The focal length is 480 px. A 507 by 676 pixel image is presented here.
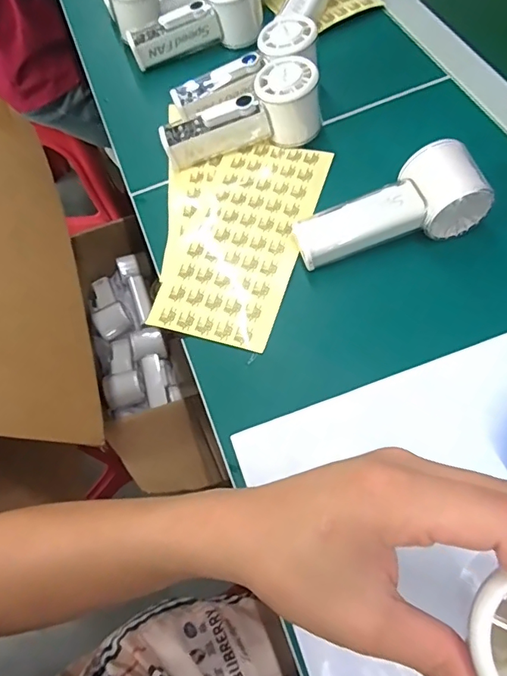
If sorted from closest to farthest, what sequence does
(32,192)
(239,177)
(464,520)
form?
(464,520), (239,177), (32,192)

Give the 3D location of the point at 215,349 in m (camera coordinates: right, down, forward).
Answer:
(-0.030, 0.009, 0.379)

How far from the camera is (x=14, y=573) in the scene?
0.820 feet

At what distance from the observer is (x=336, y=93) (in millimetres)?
510

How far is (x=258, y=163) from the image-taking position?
466 mm

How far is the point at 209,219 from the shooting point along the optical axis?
43.4 cm

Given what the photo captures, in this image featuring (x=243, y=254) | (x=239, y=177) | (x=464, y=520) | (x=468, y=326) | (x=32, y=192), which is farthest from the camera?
(x=32, y=192)

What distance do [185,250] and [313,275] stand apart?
0.381 feet

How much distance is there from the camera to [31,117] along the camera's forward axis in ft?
3.265

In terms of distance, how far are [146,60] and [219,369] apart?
400mm

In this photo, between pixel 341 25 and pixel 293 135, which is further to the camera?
pixel 341 25

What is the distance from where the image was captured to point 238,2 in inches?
20.65

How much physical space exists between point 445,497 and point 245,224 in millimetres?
319

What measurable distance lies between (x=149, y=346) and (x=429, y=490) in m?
0.718

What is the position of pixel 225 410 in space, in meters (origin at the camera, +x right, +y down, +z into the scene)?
(-0.020, 0.053, 0.353)

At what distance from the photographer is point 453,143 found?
374 millimetres

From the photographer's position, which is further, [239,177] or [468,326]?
[239,177]

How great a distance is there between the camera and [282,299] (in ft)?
1.291

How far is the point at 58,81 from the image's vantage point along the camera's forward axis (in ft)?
3.020

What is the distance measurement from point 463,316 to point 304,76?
9.87 inches

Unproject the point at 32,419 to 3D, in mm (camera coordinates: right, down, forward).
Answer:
(-185, 68, 399)

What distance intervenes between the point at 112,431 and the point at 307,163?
46.0cm

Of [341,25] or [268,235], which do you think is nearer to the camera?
[268,235]
